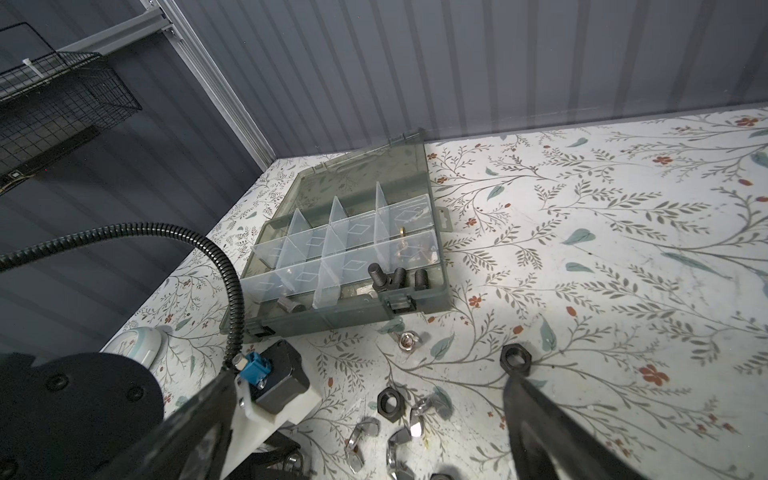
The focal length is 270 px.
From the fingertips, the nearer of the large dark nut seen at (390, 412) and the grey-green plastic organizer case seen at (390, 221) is the large dark nut.
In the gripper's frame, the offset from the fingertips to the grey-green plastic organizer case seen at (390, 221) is 2.2 cm to the right, 5.8 cm down and 27.1 cm forward.
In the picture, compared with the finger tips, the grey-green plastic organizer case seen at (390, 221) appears higher.
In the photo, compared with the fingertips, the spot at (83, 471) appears lower.
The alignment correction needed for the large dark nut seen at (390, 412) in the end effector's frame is 1.6 cm to the right and 15.6 cm down.
